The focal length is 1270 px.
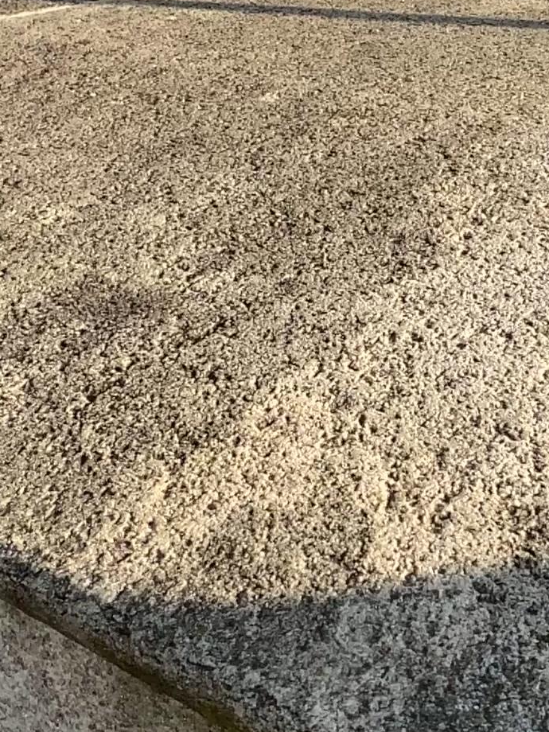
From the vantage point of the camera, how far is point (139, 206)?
1.05 m

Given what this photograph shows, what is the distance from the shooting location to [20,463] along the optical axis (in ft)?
2.39

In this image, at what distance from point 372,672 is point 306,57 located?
1011 millimetres

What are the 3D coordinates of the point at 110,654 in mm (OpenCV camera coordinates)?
(-80, 140, 627)

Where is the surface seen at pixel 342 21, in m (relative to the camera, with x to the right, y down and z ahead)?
(0.09, -0.45, 1.62)

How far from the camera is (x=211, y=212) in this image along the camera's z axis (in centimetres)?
103

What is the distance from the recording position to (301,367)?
800 millimetres

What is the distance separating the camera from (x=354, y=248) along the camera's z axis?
3.14 feet

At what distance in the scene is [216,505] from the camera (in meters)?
0.68

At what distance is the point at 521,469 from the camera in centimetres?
69

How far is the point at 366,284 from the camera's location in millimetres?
901

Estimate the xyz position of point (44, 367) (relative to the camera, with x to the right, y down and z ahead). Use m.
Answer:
(-0.15, 0.00, 0.82)

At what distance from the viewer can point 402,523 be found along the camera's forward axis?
66 centimetres
